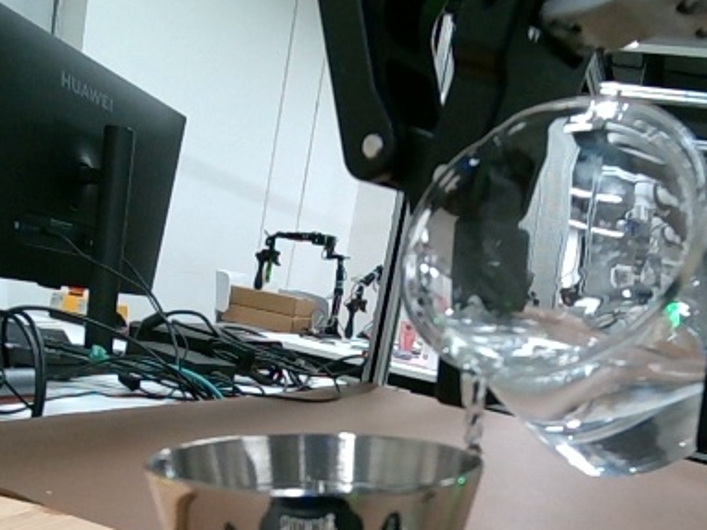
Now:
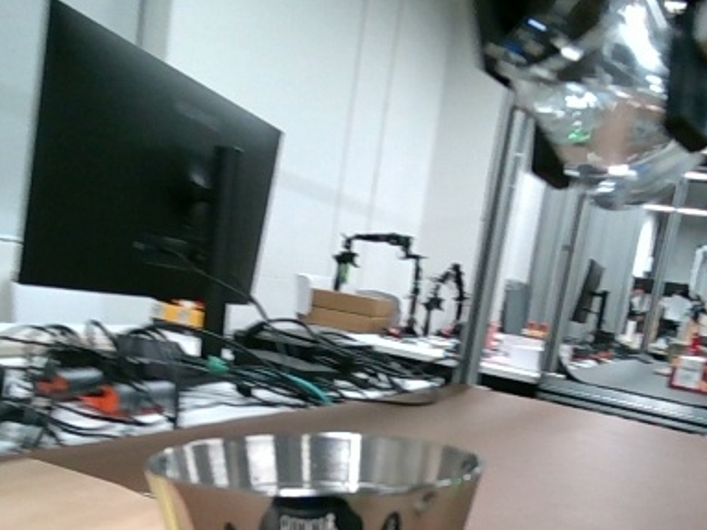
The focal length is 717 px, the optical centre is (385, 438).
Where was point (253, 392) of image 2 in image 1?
[141, 384]
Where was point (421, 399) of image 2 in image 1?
[323, 396]
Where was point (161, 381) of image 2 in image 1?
[26, 368]
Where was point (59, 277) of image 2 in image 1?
out of view
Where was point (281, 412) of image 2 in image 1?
[166, 405]
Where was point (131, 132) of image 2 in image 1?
[8, 103]
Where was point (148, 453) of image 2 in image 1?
out of view
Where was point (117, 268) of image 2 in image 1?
out of view
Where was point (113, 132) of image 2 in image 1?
out of view
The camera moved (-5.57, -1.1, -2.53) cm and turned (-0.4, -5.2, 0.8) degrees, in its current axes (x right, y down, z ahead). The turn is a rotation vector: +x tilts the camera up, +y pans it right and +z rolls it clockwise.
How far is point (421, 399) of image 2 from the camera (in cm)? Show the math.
Match in image 1: (323, 396)
Lens distortion: small
Corrected for the turn = (323, 396) rotated by (0.4, 5.2, -0.8) degrees = (388, 392)
Disparity in x = 388 - 421 = -33 px
Pixels from centre = 388 - 385 = 3 px
Depth = (focal length * move right - pixels from centre * move ahead) / disparity = (717 * (-5.57) - 3 * (-2.53)) / (-33) = (-3993.69 - (-7.59)) / (-33) = -3986.1 / (-33) = 120.8 cm
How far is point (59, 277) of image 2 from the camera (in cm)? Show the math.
Match in image 1: out of view, so can't triangulate
Depth by eye: about 88.4 cm
